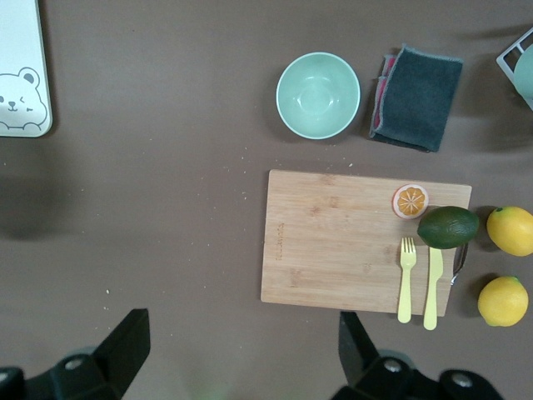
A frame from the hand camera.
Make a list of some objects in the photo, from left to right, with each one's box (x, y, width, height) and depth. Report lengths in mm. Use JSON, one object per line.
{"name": "white bear tray", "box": [0, 0, 52, 138], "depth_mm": 535}
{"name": "wooden cutting board", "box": [262, 170, 209, 146], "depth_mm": 547}
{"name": "mint green bowl", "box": [276, 52, 85, 87], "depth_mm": 497}
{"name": "folded dark green cloth", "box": [370, 46, 93, 106], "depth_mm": 485}
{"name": "orange slice", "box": [392, 184, 37, 35], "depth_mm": 519}
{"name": "yellow fork", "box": [398, 238, 18, 85], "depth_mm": 532}
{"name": "green avocado", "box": [417, 206, 62, 43], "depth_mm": 471}
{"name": "yellow knife", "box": [423, 248, 20, 82], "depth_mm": 543}
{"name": "yellow lemon", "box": [478, 277, 51, 50], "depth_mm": 512}
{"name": "yellow lemon", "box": [486, 207, 47, 50], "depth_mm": 489}

